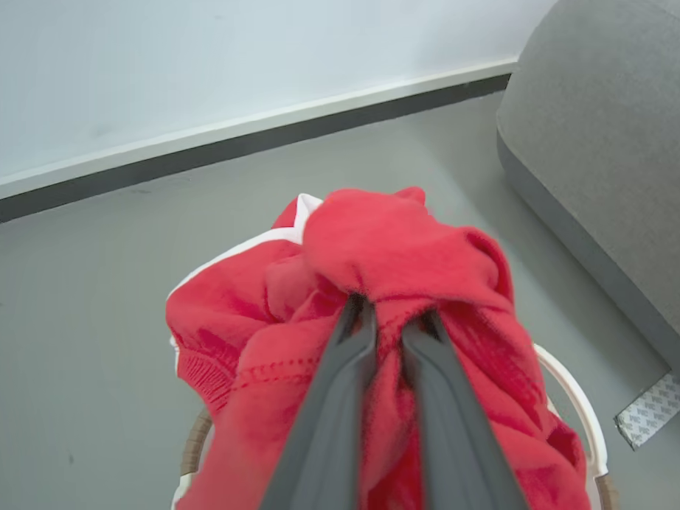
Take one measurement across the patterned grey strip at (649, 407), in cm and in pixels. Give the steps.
True size: about 4.4 cm
Edges: (639, 396), (664, 424)
Size in the image = sqrt((664 - 639)^2 + (424 - 396)^2) = 38 px
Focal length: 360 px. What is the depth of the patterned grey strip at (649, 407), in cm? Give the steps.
Distance from the camera = focal length * true size / size in the image = 360 * 4.4 / 38 = 41.7 cm
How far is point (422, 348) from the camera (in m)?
0.08
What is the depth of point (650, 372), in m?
0.47
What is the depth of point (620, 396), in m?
0.45
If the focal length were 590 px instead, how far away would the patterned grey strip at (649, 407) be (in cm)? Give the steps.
Distance from the camera = focal length * true size / size in the image = 590 * 4.4 / 38 = 68.3 cm
